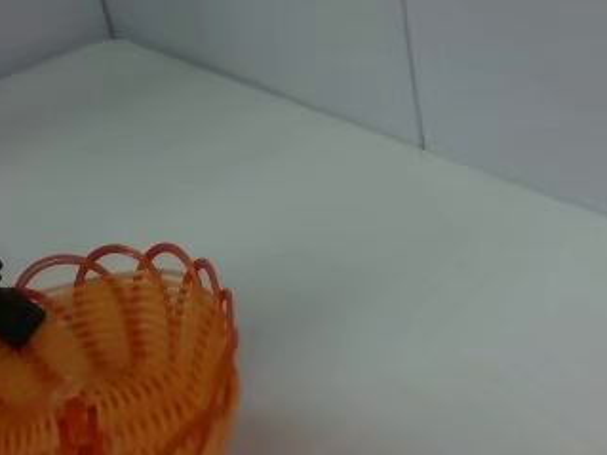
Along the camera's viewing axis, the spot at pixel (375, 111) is 0.688m out.
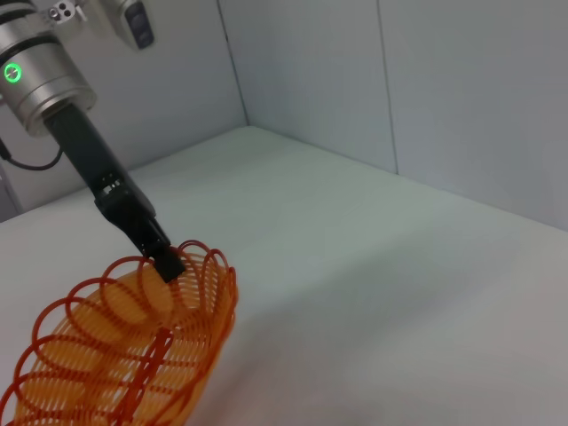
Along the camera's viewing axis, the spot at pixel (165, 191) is 0.778m out.
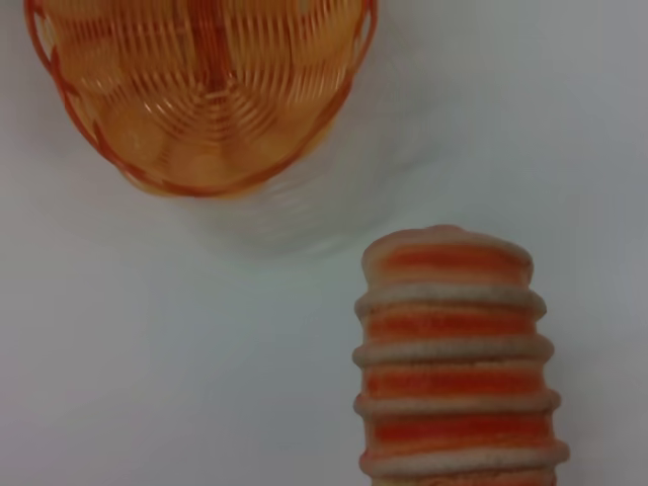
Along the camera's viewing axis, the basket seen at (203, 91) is 0.257m out.
